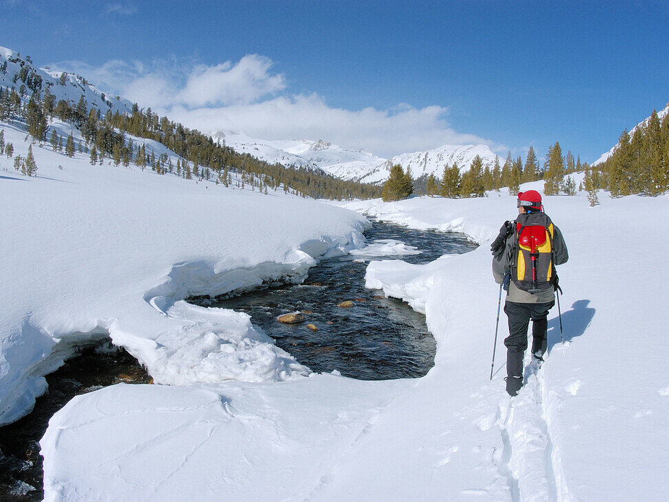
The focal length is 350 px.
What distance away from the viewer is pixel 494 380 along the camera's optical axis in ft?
15.5

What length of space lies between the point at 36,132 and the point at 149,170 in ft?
57.8

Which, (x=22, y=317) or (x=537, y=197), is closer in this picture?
(x=537, y=197)

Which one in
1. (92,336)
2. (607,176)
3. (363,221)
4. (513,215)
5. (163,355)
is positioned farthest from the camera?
(607,176)

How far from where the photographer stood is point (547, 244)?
4.23 m

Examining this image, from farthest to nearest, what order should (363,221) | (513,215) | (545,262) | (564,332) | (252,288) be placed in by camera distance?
(363,221) > (513,215) > (252,288) > (564,332) > (545,262)

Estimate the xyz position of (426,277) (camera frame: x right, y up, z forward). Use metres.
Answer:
(3.25, -0.95, 12.28)

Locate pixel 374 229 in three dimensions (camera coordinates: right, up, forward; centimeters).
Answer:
(450, 242, 3925)

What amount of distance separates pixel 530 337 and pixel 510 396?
223cm

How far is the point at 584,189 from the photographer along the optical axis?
63.3 metres

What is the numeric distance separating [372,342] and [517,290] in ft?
18.9

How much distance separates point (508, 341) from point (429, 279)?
7.69 metres

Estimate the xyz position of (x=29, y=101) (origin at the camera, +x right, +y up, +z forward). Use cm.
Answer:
(-6421, 3152, 7640)

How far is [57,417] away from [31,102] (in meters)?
92.0

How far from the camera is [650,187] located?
35.2 metres

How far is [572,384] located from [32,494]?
7.10 meters

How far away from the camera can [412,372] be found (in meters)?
8.01

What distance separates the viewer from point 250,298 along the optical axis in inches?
525

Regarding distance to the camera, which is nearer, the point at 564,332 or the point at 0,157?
the point at 564,332

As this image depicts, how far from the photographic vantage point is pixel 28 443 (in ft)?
19.1

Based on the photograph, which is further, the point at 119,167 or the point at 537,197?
the point at 119,167

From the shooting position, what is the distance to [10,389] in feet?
20.2

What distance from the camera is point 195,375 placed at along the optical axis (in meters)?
6.62
